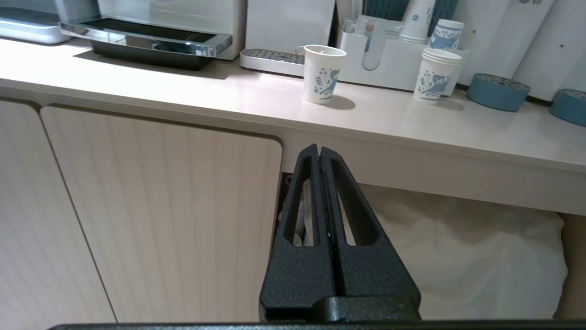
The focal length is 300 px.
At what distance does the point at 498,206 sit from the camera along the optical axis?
81.0cm

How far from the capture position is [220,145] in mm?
496

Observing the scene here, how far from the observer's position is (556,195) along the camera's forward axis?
525 millimetres

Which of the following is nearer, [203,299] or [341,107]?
[341,107]

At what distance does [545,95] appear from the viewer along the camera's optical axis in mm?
732

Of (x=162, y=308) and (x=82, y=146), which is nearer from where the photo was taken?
(x=82, y=146)

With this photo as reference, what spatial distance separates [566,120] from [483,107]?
187 mm

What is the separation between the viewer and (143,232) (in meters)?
0.622

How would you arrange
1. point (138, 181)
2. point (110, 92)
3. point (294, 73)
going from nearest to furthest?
1. point (110, 92)
2. point (138, 181)
3. point (294, 73)

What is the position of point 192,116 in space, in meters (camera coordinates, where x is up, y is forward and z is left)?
(0.082, 0.481, 0.163)

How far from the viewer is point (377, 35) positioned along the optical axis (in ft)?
2.023

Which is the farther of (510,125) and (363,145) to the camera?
(510,125)

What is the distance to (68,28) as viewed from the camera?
573 millimetres

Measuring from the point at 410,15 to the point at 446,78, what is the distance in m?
0.182

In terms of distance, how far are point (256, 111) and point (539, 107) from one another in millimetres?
717

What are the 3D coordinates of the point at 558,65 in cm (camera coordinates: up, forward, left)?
(23.8, 70.2, -62.1)

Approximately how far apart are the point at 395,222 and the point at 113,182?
642 millimetres

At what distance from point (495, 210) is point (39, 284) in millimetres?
1203

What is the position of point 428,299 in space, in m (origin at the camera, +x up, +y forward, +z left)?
(-0.346, 0.775, -0.350)

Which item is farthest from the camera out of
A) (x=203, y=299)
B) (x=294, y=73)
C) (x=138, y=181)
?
(x=203, y=299)

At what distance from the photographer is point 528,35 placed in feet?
2.275

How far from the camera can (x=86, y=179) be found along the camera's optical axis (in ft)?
1.811

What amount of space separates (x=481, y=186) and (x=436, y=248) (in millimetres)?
283
